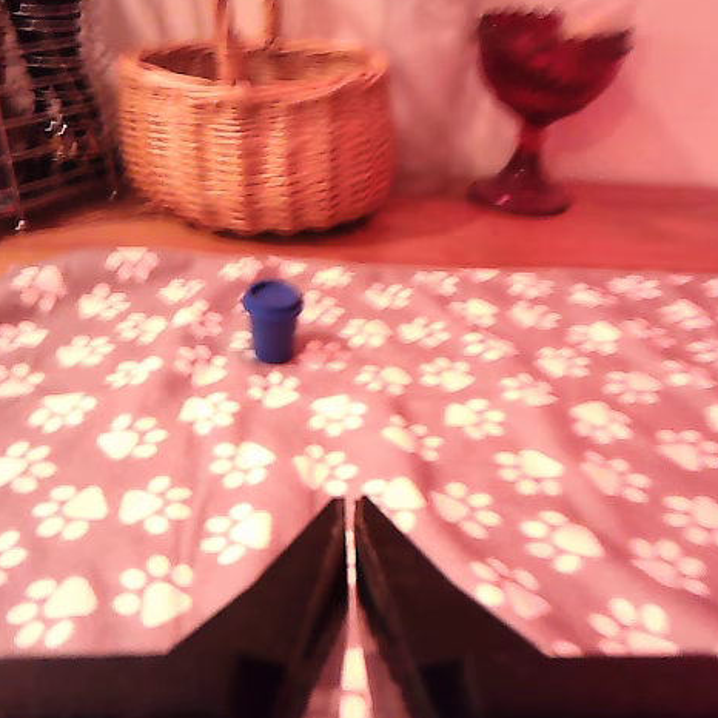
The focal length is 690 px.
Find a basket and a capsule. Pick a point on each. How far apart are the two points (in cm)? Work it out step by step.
Basket: at (256, 131), depth: about 49.4 cm
Capsule: at (273, 319), depth: about 39.3 cm
Offset in the image plane: about 14.1 cm
Depth offset = 49.4 - 39.3 = 10.1 cm
Straight-line distance = sqrt(offset in the image plane^2 + depth offset^2) = sqrt(14.1^2 + 10.1^2) = 17.3 cm
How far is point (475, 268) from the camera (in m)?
0.523
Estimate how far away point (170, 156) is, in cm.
52.8
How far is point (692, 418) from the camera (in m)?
0.384
